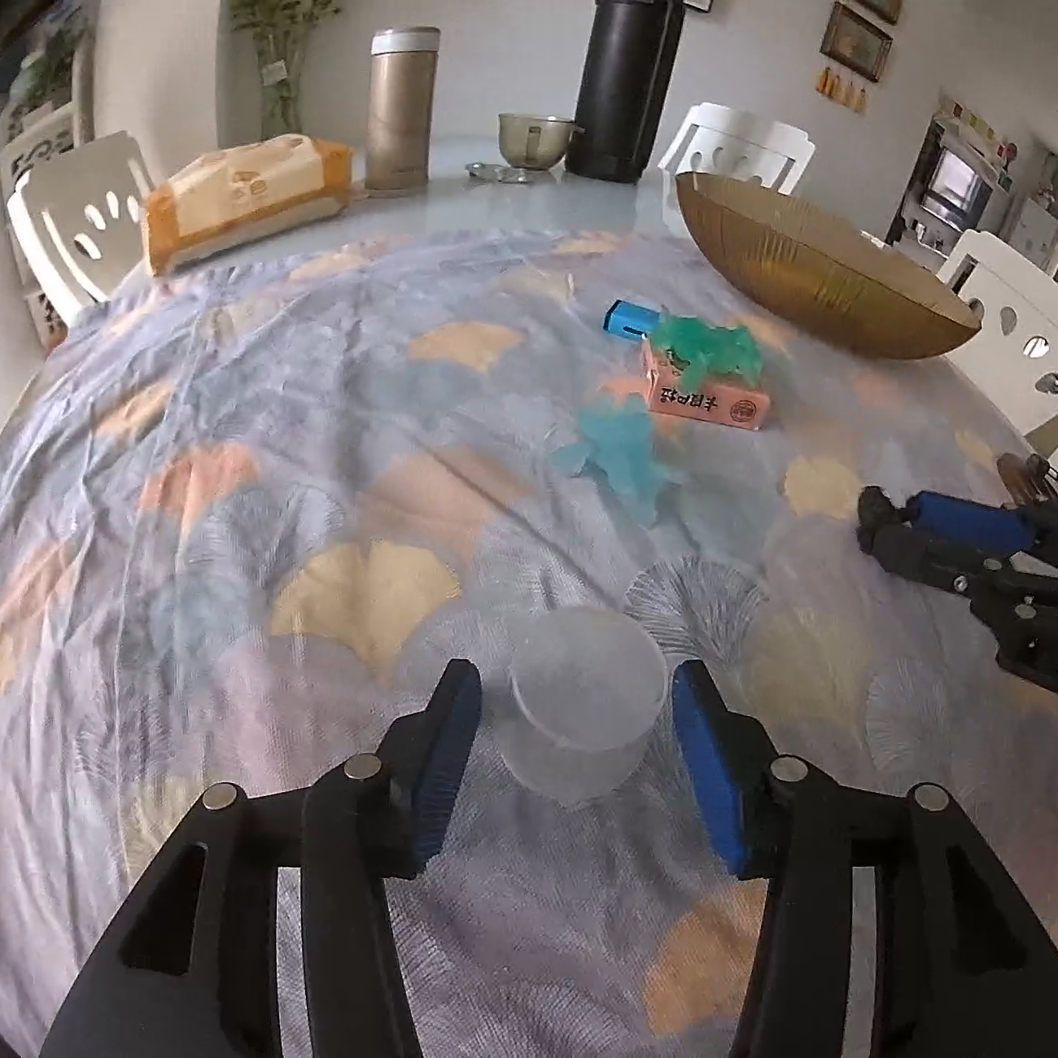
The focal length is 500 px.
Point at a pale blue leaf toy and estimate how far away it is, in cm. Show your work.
Position in the image: (615, 442)
Opposite edges: (578, 420), (672, 479)
Apparent size = √((672 − 578)² + (479 − 420)²) = 111 px
Real size ≈ 4.1 cm
Depth = focal length × real size ÷ apparent size = 500 × 4.1 ÷ 111 = 18.5 cm
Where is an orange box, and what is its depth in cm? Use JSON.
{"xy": [723, 402], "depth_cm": 20.7}
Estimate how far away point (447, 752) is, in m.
0.086
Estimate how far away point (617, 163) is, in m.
0.525
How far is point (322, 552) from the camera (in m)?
0.142
